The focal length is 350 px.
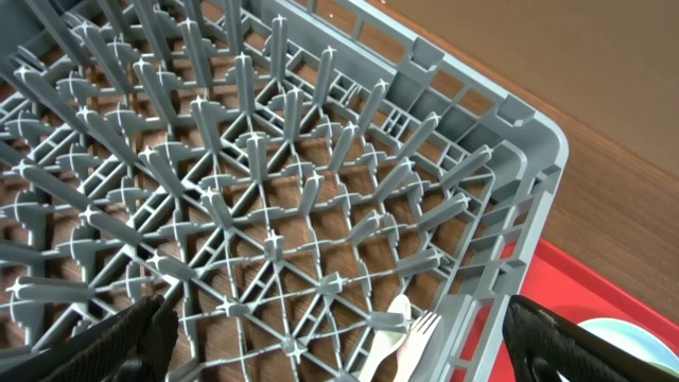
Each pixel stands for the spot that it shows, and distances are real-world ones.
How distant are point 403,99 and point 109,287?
32.7 cm

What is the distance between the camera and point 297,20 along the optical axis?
1.174 feet

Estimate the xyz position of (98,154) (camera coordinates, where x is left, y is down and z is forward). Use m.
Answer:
(0.224, -0.037, 0.317)

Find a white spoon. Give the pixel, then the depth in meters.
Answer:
[395, 307], 0.302 meters

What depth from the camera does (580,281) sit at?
360mm

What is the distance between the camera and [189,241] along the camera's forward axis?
0.306 m

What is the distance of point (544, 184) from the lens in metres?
0.286

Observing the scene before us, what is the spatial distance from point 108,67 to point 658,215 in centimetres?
61.3

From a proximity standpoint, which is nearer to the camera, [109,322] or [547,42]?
[109,322]

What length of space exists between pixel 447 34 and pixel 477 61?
53 millimetres

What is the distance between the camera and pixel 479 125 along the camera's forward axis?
349mm

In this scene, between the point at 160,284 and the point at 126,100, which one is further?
the point at 126,100

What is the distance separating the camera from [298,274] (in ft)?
1.002

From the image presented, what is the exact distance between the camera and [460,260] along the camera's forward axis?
0.333 m

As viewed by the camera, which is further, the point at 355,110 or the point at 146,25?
the point at 355,110

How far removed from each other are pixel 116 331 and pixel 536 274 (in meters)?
0.385

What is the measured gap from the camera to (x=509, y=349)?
9.3 cm

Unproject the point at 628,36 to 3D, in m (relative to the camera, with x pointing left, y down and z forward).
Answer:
(-0.282, -0.153, 0.331)
